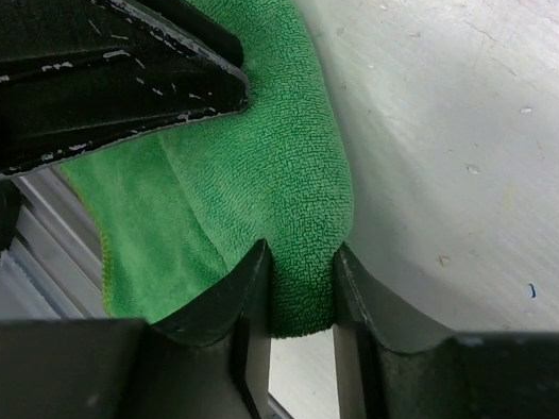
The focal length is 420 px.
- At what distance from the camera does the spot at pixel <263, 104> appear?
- 142 millimetres
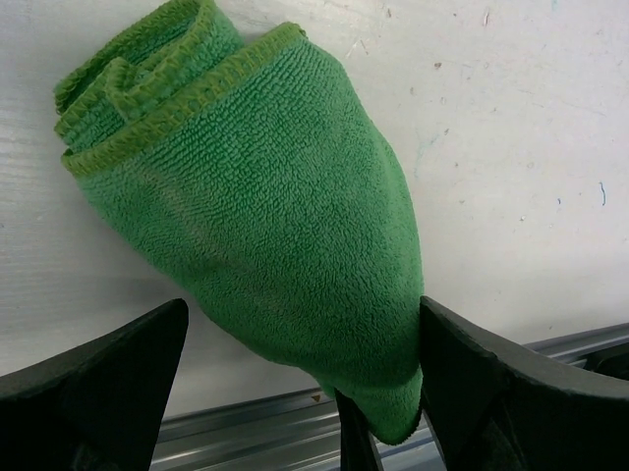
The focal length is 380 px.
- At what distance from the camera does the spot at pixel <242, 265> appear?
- 107 millimetres
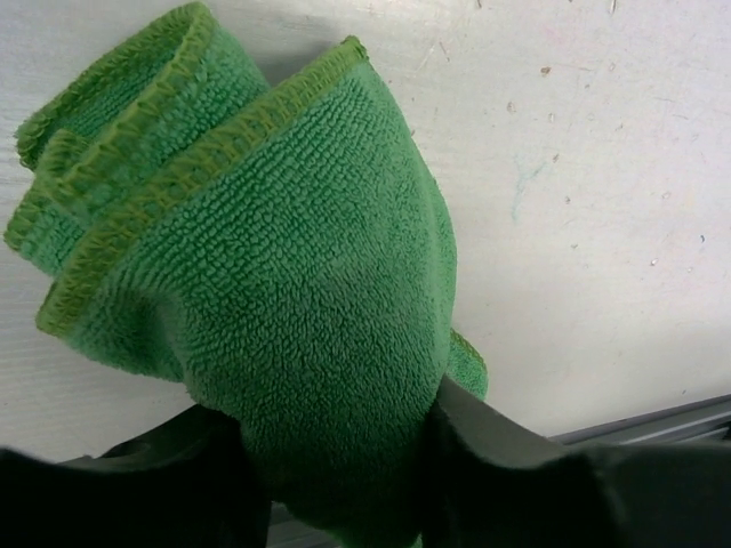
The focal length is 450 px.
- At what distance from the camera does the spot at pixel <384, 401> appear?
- 91 millimetres
